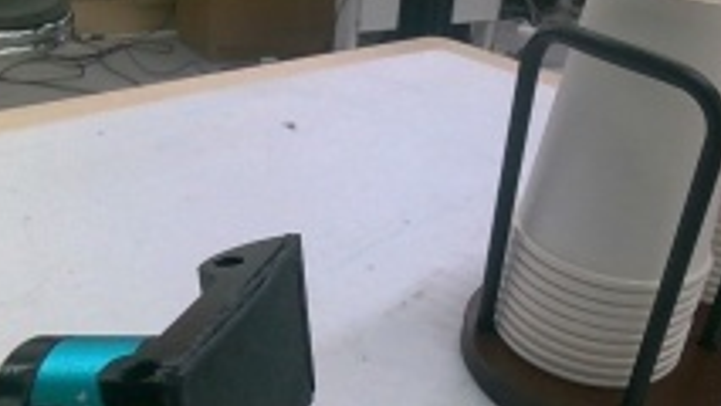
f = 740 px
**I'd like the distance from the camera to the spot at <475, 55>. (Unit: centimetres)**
Approx. 69.0 cm

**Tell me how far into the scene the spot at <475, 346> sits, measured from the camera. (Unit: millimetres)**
Approx. 261 mm

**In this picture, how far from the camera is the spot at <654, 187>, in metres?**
Approx. 0.216 m

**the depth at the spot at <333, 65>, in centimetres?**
Approx. 59.8 cm

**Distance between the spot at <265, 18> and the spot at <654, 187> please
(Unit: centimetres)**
Approx. 260.4 cm

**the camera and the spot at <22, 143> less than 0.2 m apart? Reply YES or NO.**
NO

